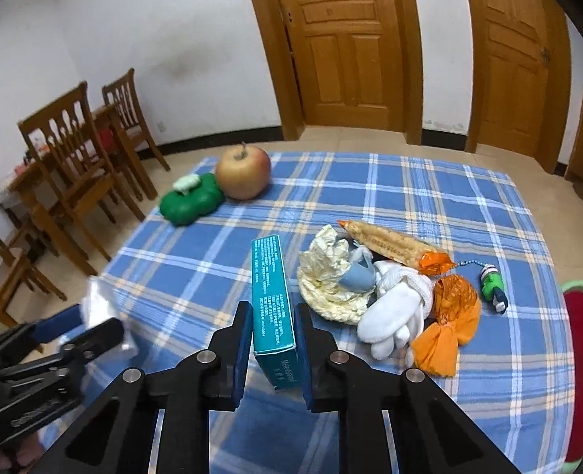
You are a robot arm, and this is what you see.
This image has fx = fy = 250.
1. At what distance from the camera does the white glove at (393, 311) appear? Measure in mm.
About 138 millimeters.
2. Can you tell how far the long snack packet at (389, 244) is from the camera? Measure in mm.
About 179 millimeters.
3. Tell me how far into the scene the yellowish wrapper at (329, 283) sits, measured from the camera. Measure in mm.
About 165 millimeters.
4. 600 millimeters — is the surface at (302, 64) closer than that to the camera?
No.
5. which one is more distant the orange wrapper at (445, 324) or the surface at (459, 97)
The surface at (459, 97).
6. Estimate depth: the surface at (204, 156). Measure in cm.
About 183.5 centimeters.
